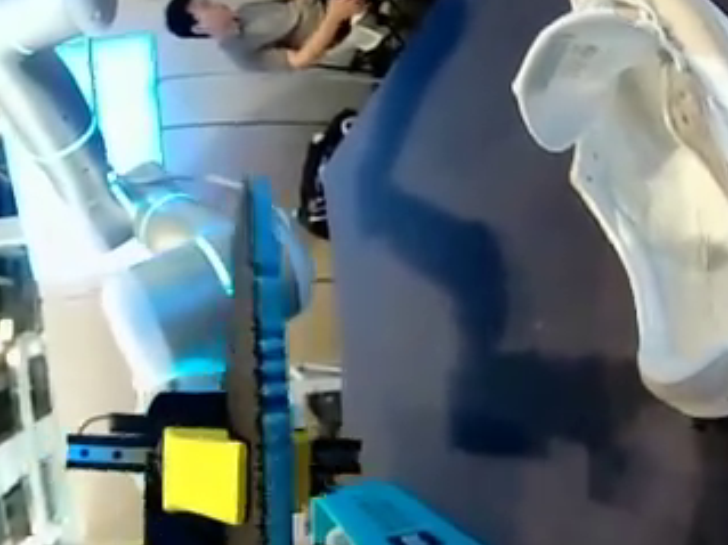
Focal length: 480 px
Prompt: How far away does point (x=514, y=293) sit from the point where this was shot? In centimetres, please.
Response: 47.4

Prompt: How far away does point (x=398, y=482) sit from the point where this was shot? In centimetres, please.
Response: 73.9

Prompt: How far away does point (x=131, y=112) sit from the point where this was shot? In centimetres, please.
Response: 165.5

Prompt: How far away does point (x=551, y=204) sit from the point where this was shot? In centimetres, please.
Response: 41.4

Prompt: How far away does point (x=3, y=500) sit from the point where this was shot? In centimetres, please.
Response: 477.1

Prompt: How far away does point (x=138, y=78) sit from the point where this was shot? In centimetres, please.
Response: 160.7

Prompt: Quick one: depth of point (x=507, y=67)? In centimetres, please.
Response: 44.5

Prompt: Find the distance between point (x=507, y=67) and point (x=138, y=78). In centimetres, please.
Response: 160.8

